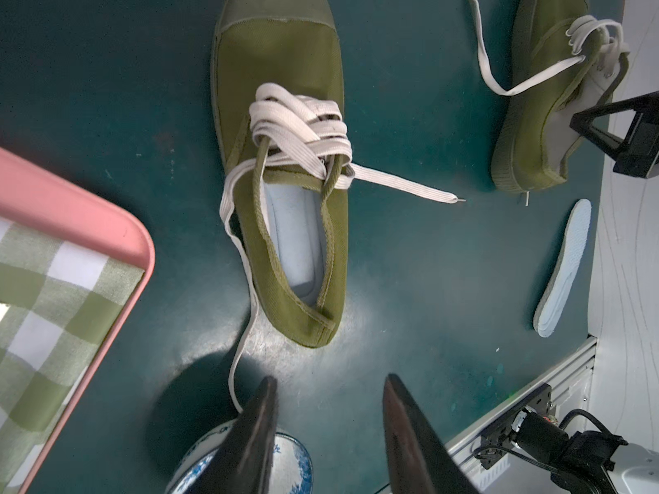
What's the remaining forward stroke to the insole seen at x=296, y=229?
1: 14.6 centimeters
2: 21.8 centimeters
1
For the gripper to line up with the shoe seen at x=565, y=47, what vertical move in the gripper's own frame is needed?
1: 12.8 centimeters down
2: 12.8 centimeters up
2
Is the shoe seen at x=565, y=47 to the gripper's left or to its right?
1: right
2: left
1
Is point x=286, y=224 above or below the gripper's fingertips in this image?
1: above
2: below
1
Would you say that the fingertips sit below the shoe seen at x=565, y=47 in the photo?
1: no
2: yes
2
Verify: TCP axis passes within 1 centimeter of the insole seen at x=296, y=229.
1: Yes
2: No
2
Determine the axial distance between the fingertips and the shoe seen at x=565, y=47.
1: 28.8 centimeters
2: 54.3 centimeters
1
